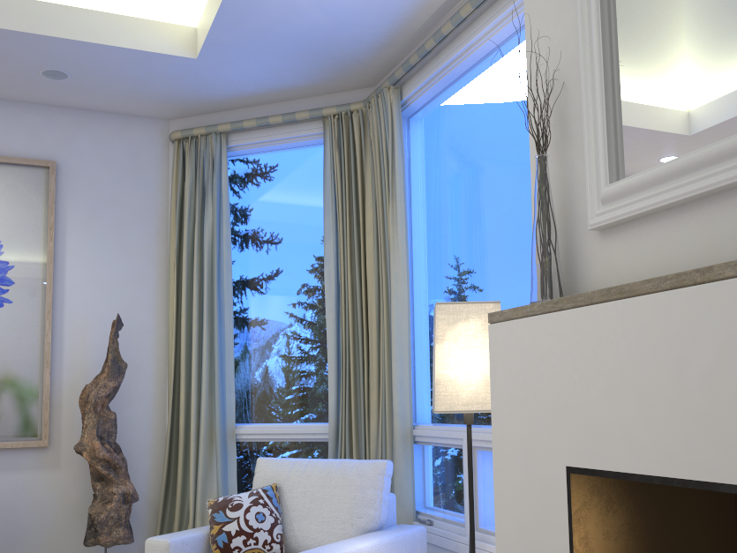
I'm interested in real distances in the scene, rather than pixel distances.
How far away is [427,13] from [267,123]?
1170 mm

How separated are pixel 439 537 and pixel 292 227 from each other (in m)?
1.80

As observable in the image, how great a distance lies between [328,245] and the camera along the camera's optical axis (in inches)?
153

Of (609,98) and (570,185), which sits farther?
(570,185)

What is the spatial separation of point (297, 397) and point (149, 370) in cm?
83

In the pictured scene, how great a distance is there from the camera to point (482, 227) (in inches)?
121

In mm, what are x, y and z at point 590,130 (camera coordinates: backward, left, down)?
(-1702, -482, -317)

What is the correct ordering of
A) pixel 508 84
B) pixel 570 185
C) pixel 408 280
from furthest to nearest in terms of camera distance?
pixel 408 280 → pixel 508 84 → pixel 570 185

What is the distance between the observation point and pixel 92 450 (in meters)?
3.72

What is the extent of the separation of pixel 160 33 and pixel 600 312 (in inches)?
109

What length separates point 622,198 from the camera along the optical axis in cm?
160

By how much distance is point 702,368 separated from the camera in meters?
1.27

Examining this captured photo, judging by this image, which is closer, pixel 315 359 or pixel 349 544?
pixel 349 544

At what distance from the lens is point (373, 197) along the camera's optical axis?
3.78m

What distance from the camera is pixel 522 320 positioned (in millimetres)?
1773

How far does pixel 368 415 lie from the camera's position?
3.70 meters

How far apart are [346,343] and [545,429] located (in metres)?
2.18

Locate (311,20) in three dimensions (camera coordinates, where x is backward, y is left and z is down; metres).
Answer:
(-3.31, 0.24, -1.06)

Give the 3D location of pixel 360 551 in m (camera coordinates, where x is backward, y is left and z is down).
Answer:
(-2.52, 0.03, 0.90)

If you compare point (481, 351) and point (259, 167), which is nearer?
point (481, 351)

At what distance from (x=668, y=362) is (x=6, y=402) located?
11.3 feet

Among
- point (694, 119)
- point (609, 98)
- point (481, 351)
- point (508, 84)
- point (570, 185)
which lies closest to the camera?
point (694, 119)

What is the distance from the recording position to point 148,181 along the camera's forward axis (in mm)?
4316
